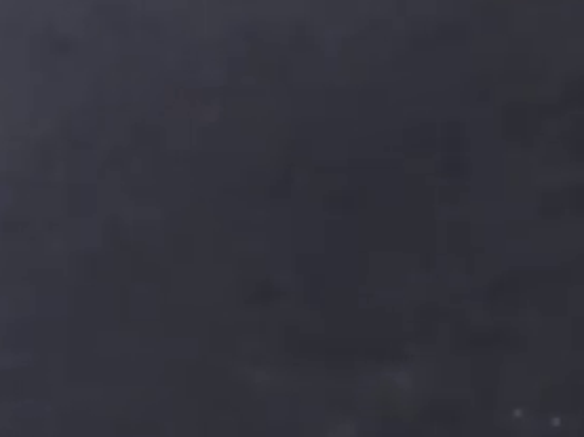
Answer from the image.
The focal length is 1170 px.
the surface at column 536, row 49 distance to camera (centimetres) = 60.1
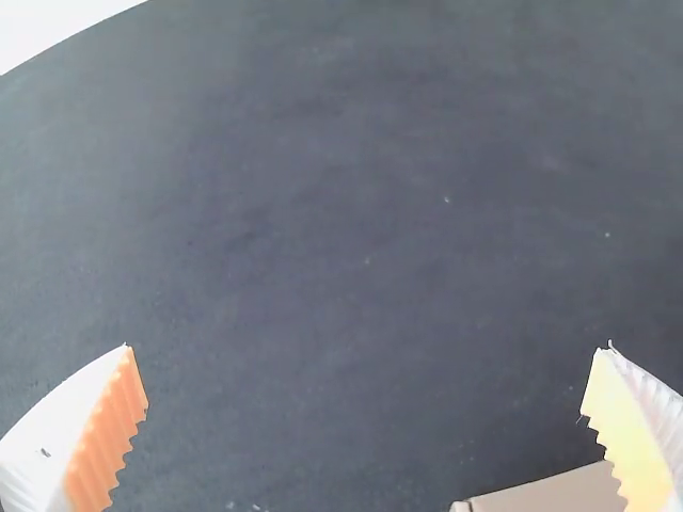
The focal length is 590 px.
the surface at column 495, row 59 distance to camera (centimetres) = 49.6
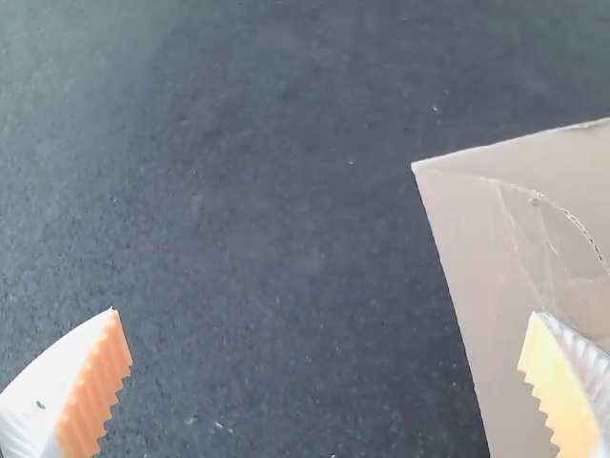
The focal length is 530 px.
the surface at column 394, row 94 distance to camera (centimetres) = 35.8
